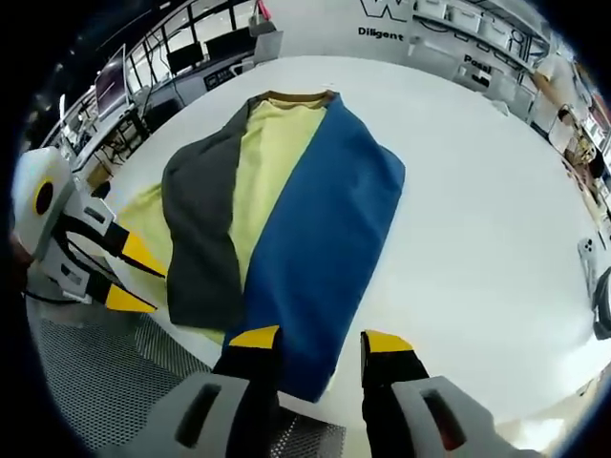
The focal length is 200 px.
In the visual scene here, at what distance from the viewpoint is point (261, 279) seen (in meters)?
0.16

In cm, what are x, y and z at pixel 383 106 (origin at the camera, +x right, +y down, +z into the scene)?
(13.3, -26.8, 32.7)

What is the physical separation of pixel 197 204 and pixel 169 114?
2.58 metres

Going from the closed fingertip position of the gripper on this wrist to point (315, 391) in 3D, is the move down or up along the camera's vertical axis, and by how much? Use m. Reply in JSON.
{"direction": "down", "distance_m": 0.054}

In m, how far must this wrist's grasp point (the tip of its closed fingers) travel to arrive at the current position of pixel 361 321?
0.03

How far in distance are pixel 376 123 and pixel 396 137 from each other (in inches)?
1.95

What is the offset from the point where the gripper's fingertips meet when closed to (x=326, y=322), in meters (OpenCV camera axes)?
(-0.004, 0.007, 0.014)

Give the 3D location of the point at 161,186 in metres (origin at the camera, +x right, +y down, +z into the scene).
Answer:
(-0.210, -0.071, 0.206)

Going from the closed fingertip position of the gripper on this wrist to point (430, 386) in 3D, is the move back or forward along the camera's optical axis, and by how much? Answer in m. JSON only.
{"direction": "back", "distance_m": 0.080}

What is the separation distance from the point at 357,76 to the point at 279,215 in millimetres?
557

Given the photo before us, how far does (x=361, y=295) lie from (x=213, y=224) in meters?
0.16

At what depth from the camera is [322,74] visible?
0.47m

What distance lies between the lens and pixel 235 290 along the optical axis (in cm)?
15.7

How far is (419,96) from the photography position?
0.38 metres

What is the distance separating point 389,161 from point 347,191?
63mm

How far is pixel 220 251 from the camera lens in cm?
17.3

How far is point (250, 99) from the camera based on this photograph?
12.24 inches

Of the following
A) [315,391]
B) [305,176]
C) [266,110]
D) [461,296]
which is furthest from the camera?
[266,110]

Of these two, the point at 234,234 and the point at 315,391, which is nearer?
the point at 315,391

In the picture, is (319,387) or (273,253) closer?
(319,387)

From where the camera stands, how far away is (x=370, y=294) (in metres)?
0.15

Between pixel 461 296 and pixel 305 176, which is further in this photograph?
pixel 305 176

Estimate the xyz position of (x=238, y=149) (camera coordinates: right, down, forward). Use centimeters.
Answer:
(-11.2, -12.7, 25.0)

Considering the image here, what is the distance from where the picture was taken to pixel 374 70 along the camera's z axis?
0.52 metres

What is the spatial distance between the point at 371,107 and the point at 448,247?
0.31m

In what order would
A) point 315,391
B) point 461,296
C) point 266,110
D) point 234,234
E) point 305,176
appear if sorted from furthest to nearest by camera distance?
point 266,110 → point 305,176 → point 234,234 → point 461,296 → point 315,391

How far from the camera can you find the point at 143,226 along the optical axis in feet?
0.67
